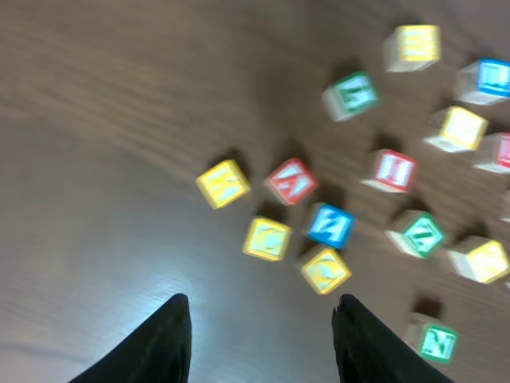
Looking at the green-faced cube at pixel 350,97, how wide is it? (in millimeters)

Approximately 32 mm.

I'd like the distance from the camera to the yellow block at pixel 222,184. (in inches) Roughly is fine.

The camera is 11 in from the yellow block at pixel 222,184.

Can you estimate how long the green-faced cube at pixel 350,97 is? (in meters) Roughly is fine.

Somewhere around 0.04 m.

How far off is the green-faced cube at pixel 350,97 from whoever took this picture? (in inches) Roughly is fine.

The green-faced cube at pixel 350,97 sits about 12 in away.

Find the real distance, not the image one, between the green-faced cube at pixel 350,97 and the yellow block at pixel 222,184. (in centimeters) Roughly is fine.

Around 13 cm, point to point.

